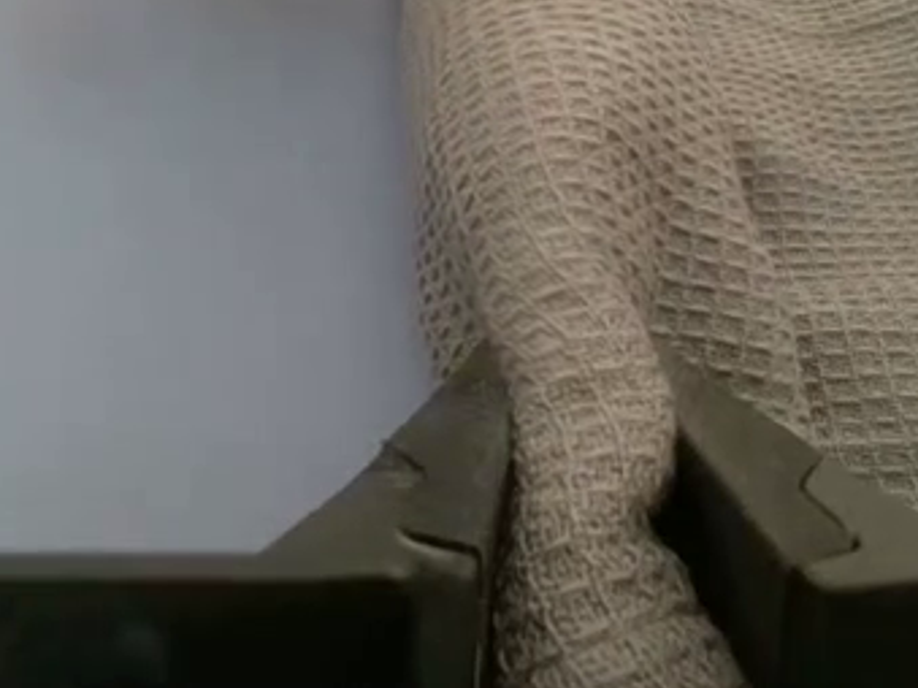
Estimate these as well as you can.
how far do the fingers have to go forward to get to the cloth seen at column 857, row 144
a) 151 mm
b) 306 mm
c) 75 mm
c)
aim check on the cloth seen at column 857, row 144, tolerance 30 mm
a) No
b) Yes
a)
